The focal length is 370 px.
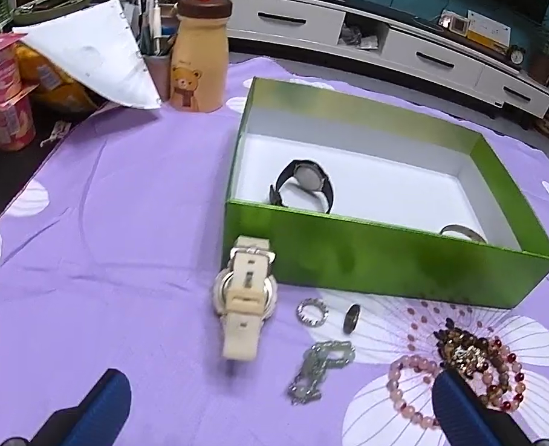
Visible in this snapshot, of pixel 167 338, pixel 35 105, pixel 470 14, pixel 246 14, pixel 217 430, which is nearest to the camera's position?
pixel 217 430

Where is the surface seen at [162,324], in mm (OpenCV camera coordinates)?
(-75, 66, 234)

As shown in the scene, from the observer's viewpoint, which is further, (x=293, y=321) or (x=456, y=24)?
(x=456, y=24)

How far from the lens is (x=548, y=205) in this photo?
18.17 inches

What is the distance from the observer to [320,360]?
9.09 inches

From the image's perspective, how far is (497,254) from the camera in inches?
9.50

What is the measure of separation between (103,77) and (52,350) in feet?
1.015

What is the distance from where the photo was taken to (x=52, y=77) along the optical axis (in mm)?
329

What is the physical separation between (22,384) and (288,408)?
0.174 m

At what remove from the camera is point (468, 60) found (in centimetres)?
172.5

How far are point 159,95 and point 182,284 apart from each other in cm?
28.5

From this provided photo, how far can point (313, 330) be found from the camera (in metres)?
0.251

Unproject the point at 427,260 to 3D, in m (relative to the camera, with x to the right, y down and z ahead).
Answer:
(0.110, 0.025, 0.249)

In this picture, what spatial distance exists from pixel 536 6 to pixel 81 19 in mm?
2490

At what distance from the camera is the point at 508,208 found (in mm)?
327

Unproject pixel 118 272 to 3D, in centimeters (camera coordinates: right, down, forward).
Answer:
(-11.6, 3.4, 25.6)

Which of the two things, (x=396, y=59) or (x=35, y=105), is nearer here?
(x=35, y=105)

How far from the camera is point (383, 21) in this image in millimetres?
1662

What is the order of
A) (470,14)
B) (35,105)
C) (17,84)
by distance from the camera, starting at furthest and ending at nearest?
(470,14) > (35,105) > (17,84)

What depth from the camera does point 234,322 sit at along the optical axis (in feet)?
0.641

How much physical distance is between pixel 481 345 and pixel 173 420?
9.28 inches

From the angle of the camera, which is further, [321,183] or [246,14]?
[246,14]

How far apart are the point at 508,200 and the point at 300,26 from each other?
5.491 ft
